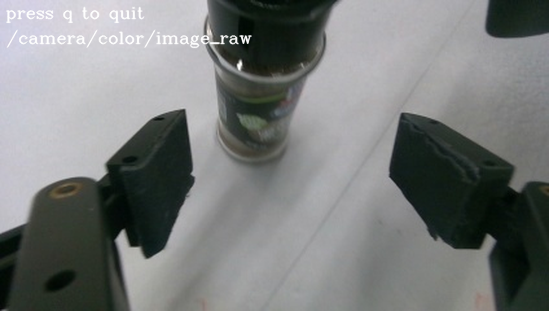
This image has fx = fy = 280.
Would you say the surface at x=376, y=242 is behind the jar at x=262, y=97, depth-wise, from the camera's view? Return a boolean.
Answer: true
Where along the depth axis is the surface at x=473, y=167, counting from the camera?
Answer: 7.0 cm
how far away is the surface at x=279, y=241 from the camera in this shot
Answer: 14.3 cm
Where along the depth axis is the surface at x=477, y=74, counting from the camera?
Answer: 20.9 cm
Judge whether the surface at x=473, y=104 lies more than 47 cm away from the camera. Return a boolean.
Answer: false
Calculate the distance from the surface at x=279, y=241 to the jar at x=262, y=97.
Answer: 7.8 cm
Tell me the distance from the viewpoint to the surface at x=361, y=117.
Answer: 18.0 cm
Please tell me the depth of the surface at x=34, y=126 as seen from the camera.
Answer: 15.1 cm
